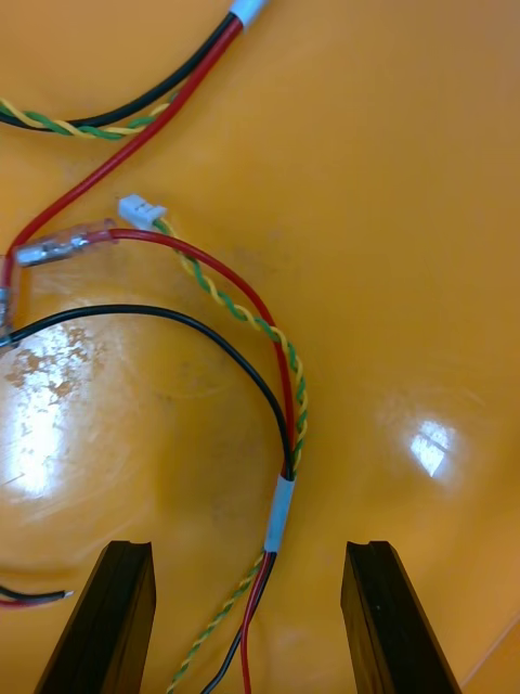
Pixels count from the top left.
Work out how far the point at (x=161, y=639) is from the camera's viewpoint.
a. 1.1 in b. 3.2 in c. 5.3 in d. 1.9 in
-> c
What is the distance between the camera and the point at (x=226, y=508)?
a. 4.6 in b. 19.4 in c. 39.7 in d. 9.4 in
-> a
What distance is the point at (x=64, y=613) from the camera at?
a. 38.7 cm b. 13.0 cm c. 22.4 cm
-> b
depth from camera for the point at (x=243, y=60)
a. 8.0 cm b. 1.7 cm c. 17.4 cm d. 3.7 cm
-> a
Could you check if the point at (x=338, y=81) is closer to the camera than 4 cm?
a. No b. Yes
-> a
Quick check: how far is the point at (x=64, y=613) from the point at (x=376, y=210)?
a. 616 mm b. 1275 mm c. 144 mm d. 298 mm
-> c
